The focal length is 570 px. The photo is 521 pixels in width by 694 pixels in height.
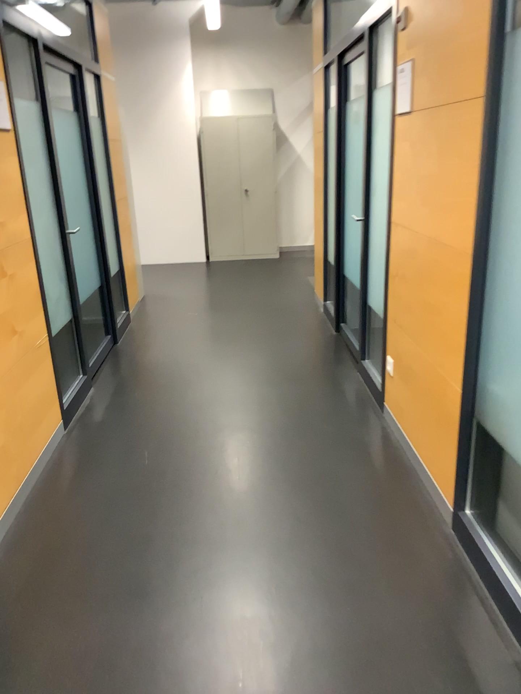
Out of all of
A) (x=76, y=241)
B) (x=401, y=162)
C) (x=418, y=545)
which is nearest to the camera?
(x=418, y=545)

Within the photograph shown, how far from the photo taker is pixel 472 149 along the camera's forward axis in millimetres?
1923

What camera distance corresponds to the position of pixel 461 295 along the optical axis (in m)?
2.06

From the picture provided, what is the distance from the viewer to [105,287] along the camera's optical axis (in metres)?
4.50

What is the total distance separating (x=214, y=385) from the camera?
376 cm

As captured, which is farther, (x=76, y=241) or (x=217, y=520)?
(x=76, y=241)

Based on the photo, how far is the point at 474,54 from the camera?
1839 millimetres

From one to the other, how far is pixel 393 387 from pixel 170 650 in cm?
174

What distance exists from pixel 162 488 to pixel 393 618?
118cm

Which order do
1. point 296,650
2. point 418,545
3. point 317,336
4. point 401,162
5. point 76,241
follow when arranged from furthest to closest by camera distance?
point 317,336 → point 76,241 → point 401,162 → point 418,545 → point 296,650

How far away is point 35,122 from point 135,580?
7.44 ft

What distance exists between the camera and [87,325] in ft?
12.9

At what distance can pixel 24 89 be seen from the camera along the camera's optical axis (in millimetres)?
2732

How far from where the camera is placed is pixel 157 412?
341 centimetres

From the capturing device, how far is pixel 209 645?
1772 mm

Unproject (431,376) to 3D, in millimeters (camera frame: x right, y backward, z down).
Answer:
(726, -2424, 158)

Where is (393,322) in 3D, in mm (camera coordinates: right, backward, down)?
(692, -2965, -87)

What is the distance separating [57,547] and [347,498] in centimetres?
120

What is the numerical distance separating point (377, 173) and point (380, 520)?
1959 millimetres

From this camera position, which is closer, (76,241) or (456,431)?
(456,431)

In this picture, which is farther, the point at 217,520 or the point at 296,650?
the point at 217,520

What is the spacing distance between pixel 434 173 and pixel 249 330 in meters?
2.75

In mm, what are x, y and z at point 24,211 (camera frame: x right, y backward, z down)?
(-1111, -2717, -605)
